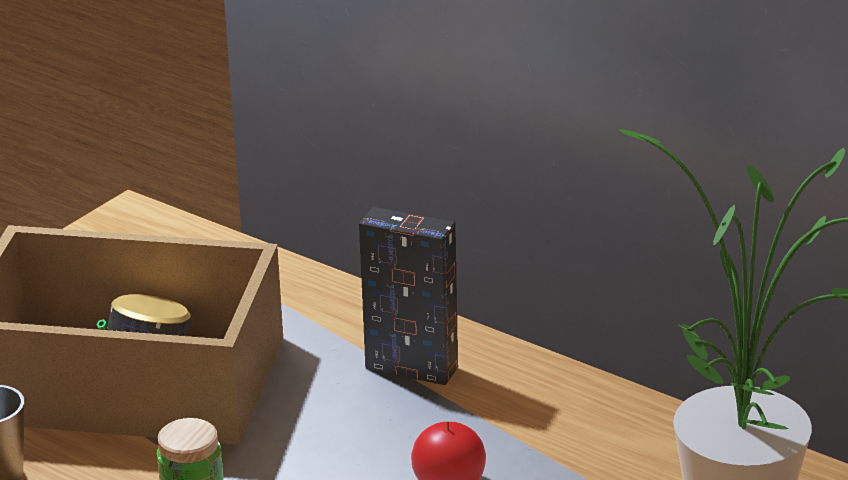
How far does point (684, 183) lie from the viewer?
2596 mm

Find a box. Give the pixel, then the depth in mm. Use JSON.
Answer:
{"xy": [409, 295], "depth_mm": 2440}

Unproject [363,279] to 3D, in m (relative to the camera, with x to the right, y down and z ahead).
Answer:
(-0.063, 0.041, 2.452)

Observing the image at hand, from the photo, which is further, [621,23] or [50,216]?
[50,216]

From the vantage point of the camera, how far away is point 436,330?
96.41 inches

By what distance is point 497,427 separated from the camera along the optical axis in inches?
95.06

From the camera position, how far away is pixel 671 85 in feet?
8.358

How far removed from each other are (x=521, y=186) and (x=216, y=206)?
6.169 feet

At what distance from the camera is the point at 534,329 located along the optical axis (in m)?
2.838

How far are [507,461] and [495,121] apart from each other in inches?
20.22

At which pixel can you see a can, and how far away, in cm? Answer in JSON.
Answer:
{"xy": [148, 315], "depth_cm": 246.8}

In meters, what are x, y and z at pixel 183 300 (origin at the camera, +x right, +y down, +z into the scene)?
(-0.261, 0.066, 2.549)

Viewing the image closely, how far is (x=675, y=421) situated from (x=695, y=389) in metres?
0.509

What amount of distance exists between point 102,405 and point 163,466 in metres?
0.198

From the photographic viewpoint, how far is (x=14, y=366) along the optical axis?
2.397 meters

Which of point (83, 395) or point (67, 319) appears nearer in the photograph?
point (83, 395)

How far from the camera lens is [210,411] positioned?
7.819 ft

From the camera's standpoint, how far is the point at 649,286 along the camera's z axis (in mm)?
2694

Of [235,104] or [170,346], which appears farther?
[235,104]
